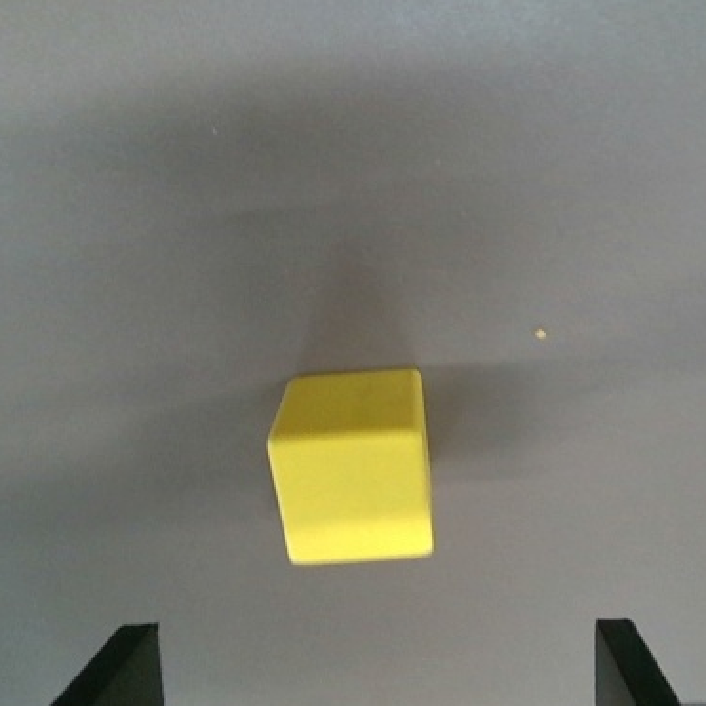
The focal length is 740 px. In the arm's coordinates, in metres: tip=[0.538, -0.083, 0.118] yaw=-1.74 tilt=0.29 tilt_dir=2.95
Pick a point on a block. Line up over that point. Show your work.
Block: at (356, 465)
Where the gripper would land: (392, 450)
Error right in the image ≈ -0.012 m
Error up in the image ≈ -0.006 m
Image right, in the arm's axes = (cos(yaw), sin(yaw)) = (cos(-1.74), sin(-1.74)) = (-0.168, -0.986)
Image up, in the arm's axes = (-sin(yaw), cos(yaw)) = (0.986, -0.168)
Move = error right * image right + error up * image up = -0.012 * (-0.168, -0.986) + (-0.006) * (0.986, -0.168) = (-0.004, 0.013) m
New position = tip + move = (0.538, -0.083) + (-0.004, 0.013) = (0.534, -0.070) m
Length of the move = sqrt((-0.004)^2 + 0.013^2) = 0.014 m
Lined up before the move (within 0.02 m)? 0.014 < 0.02, so yes
